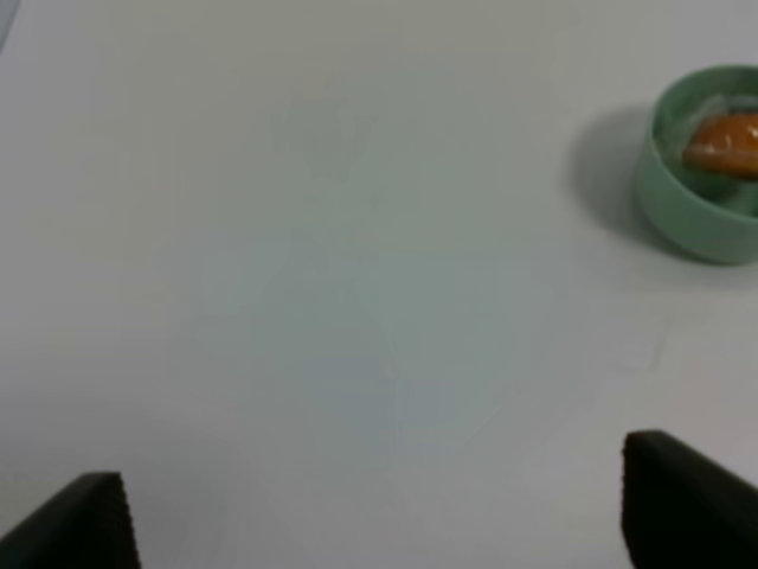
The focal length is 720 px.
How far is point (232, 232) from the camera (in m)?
0.437
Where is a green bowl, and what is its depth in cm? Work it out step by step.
Location: (692, 206)
Endpoints: (695, 71), (695, 256)
Size in the image = 256 - 71 = 185 px
True size: about 10.6 cm
Distance = focal length * true size / size in the image = 720 * 10.6 / 185 = 41.3 cm
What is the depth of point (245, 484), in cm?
35.6
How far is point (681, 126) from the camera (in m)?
0.411
